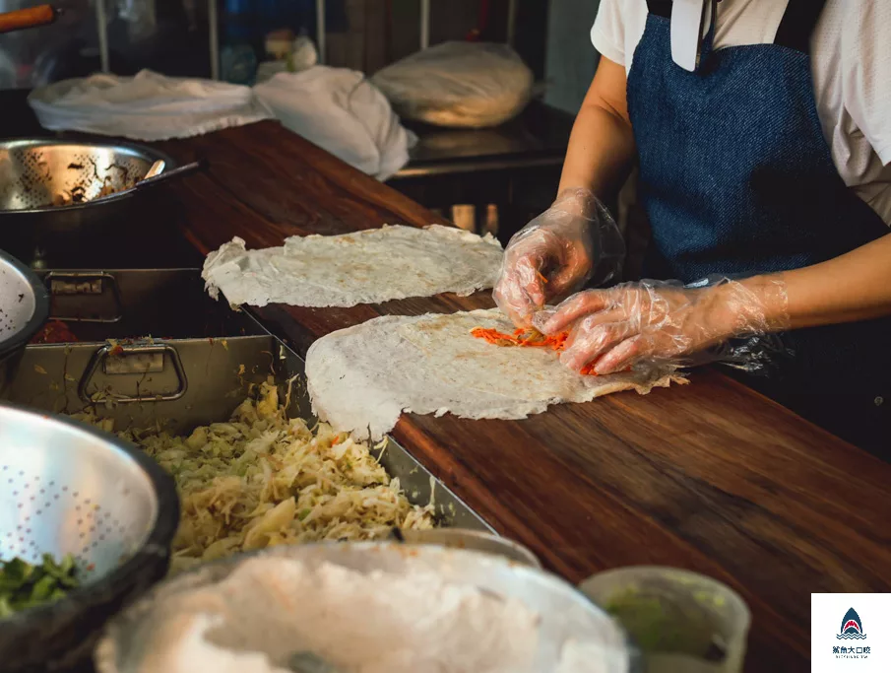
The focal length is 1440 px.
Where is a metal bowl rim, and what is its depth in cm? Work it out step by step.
Location: (354, 545)
Endpoints: (103, 629), (620, 624)
Span in the image = sqrt((620 - 103)**2 + (629 - 624)**2) = 517 px
Physical span ~ 31.4 cm
Depth = focal length * physical span / span in the image = 1440 * 31.4 / 517 = 87.5 cm
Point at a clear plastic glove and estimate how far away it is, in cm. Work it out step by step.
Location: (666, 322)
Endpoints: (540, 330), (786, 312)
Span in the image = sqrt((786 - 540)**2 + (330 - 312)**2) = 247 px
Physical span ~ 21.1 cm
Depth = focal length * physical span / span in the image = 1440 * 21.1 / 247 = 123.0 cm
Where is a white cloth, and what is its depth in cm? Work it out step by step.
Location: (146, 105)
Endpoints: (30, 103), (270, 113)
Span in the image = sqrt((270 - 30)**2 + (113 - 103)**2) = 240 px
Physical span ~ 34.4 cm
Depth = focal length * physical span / span in the image = 1440 * 34.4 / 240 = 206.4 cm
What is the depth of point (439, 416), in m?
1.186
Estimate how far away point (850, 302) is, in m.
1.221
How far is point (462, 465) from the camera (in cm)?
111.9
